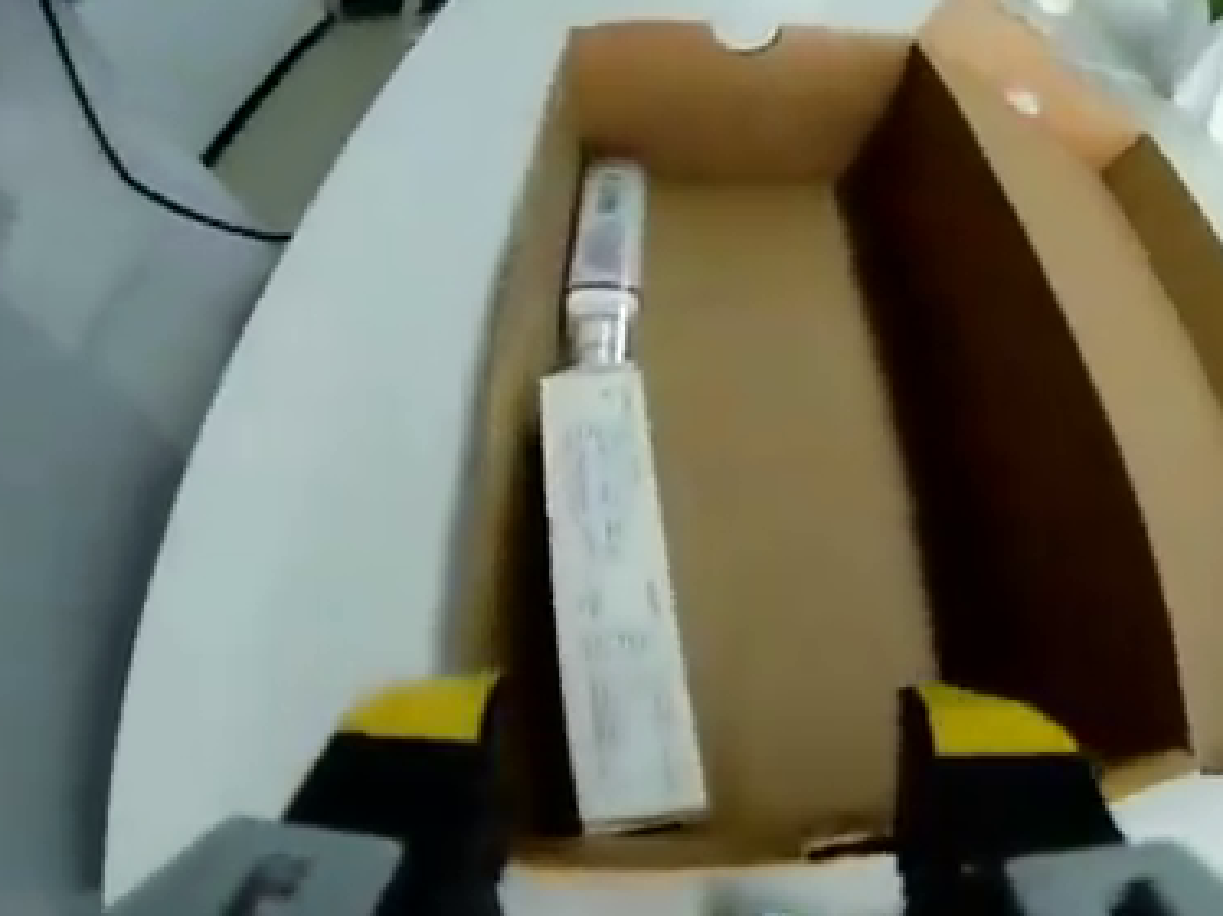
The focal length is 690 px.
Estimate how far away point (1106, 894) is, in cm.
4.4
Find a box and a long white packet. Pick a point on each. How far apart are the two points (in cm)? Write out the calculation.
Box: pixel (776, 469), depth ≈ 23.9 cm
Long white packet: pixel (613, 570), depth ≈ 15.2 cm
Gap in the image plane ≈ 4.7 cm
Depth gap = 23.9 - 15.2 = 8.7 cm
Total distance = sqrt(gap in the image plane^2 + depth gap^2) = sqrt(4.7^2 + 8.7^2) = 9.9 cm
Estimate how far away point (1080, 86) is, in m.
0.287
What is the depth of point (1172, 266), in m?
0.284
